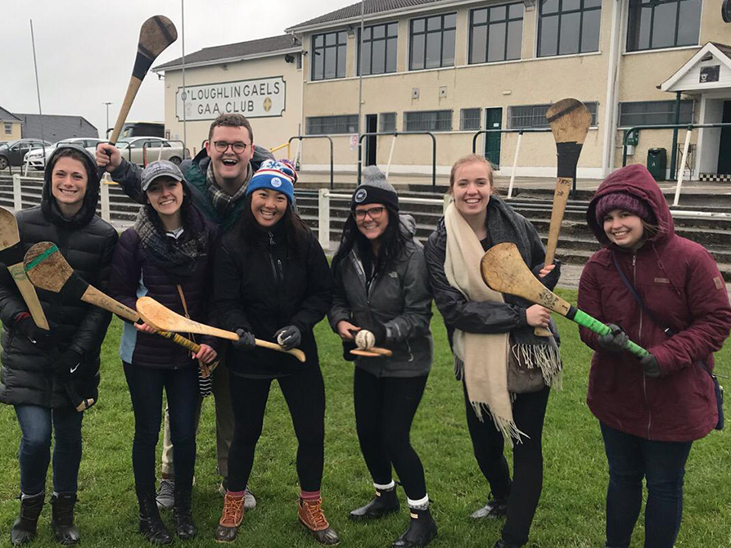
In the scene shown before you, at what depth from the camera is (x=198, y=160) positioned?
146 inches

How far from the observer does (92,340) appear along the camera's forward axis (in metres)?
3.14

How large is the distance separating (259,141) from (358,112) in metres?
6.58

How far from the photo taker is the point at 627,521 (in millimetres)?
2966

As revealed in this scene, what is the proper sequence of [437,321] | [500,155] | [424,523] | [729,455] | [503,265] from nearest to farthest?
[503,265]
[424,523]
[729,455]
[437,321]
[500,155]

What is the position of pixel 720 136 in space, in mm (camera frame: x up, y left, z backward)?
(3553, -9144, -18663)

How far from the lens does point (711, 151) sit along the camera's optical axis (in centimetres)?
1867

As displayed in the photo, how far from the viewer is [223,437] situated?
12.7 ft

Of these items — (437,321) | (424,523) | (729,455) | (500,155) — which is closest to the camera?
(424,523)

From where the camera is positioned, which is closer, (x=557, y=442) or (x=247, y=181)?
(x=247, y=181)

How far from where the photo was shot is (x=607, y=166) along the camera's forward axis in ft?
67.1

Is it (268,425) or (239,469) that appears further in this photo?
(268,425)

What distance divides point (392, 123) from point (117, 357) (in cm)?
2082

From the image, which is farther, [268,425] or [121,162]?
[268,425]

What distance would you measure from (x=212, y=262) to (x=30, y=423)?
3.45 feet

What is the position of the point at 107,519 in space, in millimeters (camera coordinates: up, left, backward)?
(-1215, 1274, -3511)

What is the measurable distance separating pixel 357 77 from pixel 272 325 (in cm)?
2476

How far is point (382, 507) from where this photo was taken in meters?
3.63

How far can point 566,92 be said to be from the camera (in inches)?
835

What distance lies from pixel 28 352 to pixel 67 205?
2.18 feet

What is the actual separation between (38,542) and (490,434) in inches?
84.6

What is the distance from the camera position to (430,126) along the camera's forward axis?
24.8 m

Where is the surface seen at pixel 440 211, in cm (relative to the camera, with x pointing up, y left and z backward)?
(113, -136, -1297)
